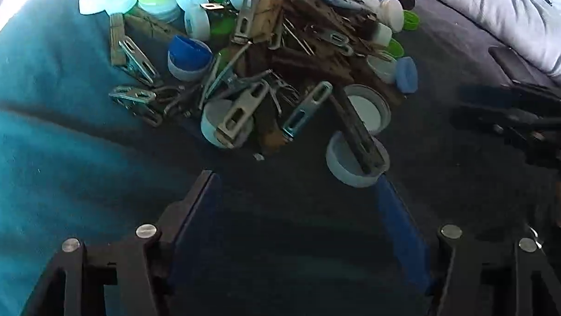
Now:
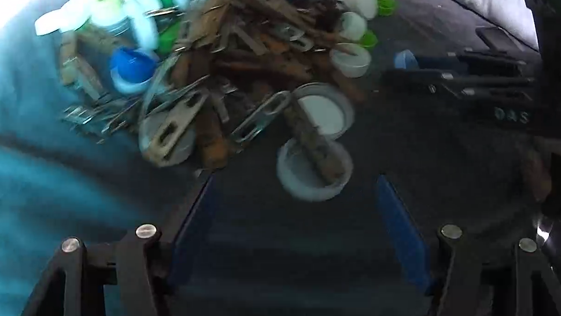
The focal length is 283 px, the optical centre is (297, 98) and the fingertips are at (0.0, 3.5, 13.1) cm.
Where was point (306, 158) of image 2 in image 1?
[351, 150]
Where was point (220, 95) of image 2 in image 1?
[274, 88]
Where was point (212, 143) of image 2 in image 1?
[271, 131]
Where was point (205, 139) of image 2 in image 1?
[266, 126]
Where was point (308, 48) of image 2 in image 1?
[350, 53]
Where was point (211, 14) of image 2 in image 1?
[266, 14]
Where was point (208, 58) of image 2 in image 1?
[264, 54]
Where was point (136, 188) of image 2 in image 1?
[197, 168]
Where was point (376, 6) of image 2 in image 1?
[403, 20]
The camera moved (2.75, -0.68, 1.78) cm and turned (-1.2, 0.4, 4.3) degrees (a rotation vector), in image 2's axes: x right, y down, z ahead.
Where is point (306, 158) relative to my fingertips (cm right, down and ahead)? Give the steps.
Same point in image 1: (351, 150)
Lens distortion: small
With the camera's turn undone = (351, 150) rotated by (1.2, -0.4, -4.3) degrees = (352, 140)
Parallax in x = 352 - 306 = 46 px
Pixels from centre = 352 - 297 = 55 px
Depth = (focal length * move right - pixels from centre * move ahead) / parallax = (283 * 2.75 - 55 * 1.78) / 46 = (778.25 - 97.9) / 46 = 680.35 / 46 = 14.8 cm
Right of the camera = (x - centre x) * depth / focal length = (306 - 297) * 14.8 / 283 = 0.5 cm
Down from the camera = (y - centre y) * depth / focal length = (158 - 98) * 14.8 / 283 = 3.1 cm
From the fingertips = (right, down, depth) - fingertips = (0.5, 3.1, 14.8) - (0.0, 3.5, 13.1) = (0.5, -0.4, 1.7) cm
Between the fingers? no
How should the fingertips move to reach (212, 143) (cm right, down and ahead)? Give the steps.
Same point in image 1: (271, 131)
Lens distortion: small
With the camera's turn undone = (271, 131) rotated by (1.2, -0.4, -4.3) degrees = (271, 127)
Parallax in x = 271 - 212 = 59 px
Pixels from centre = 271 - 297 = -26 px
Depth = (focal length * move right - pixels from centre * move ahead) / parallax = (283 * 2.75 - (-26) * 1.78) / 59 = (778.25 - (-46.28)) / 59 = 824.53 / 59 = 14.0 cm
Right of the camera: about -4.4 cm
Down from the camera: about 2.3 cm
From the fingertips = (right, down, depth) - fingertips = (-4.4, 2.3, 14.0) - (0.0, 3.5, 13.1) = (-4.4, -1.2, 0.9) cm
Between the fingers? maybe
